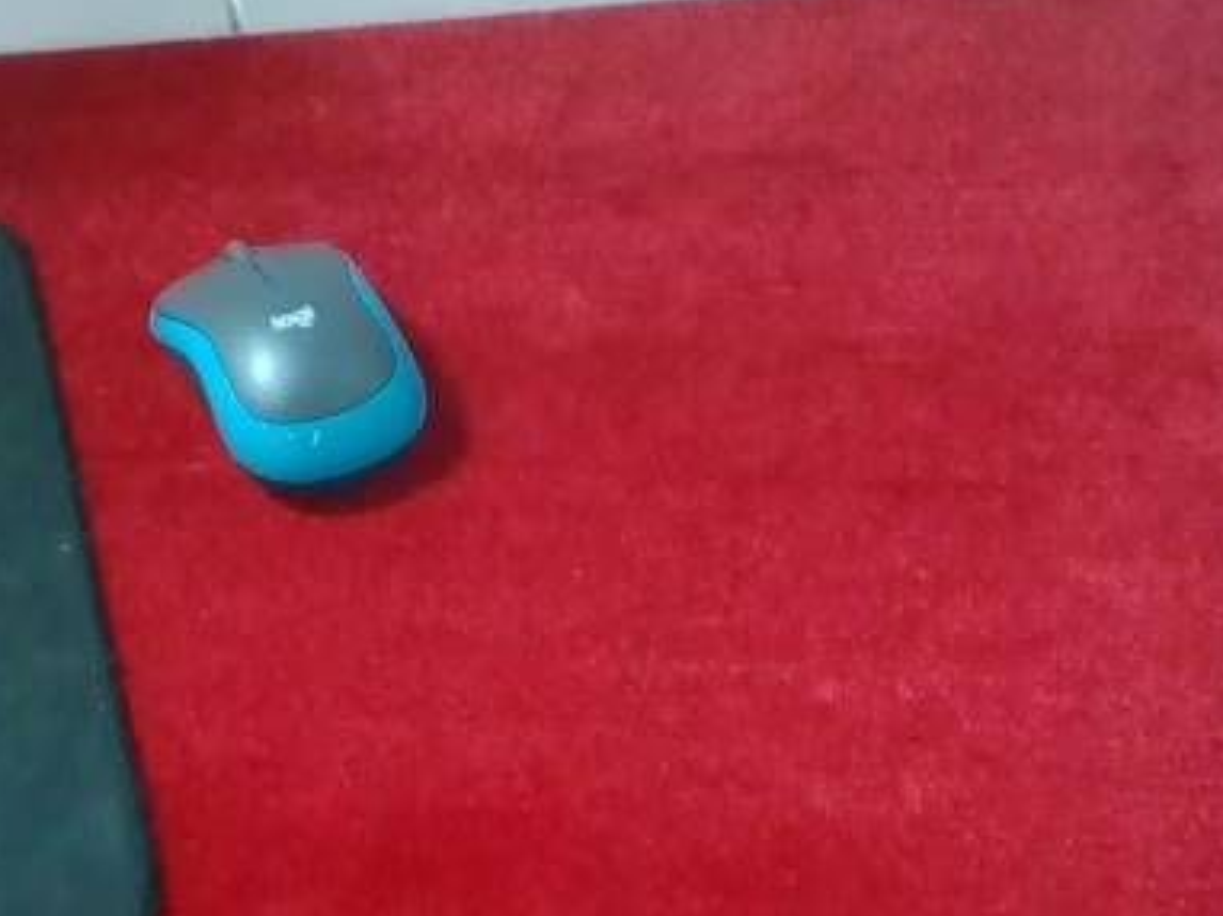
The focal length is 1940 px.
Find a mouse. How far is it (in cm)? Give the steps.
Position in the image: (299, 357)
Edges: (211, 414), (384, 304)
Span in the image = √((384 − 211)² + (414 − 304)²) = 205 px
Physical span ≈ 4.9 cm
Distance = focal length × physical span / span in the image = 1940 × 4.9 / 205 = 46.4 cm
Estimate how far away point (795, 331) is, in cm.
49.7
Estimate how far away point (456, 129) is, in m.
0.560
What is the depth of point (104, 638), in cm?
44.7
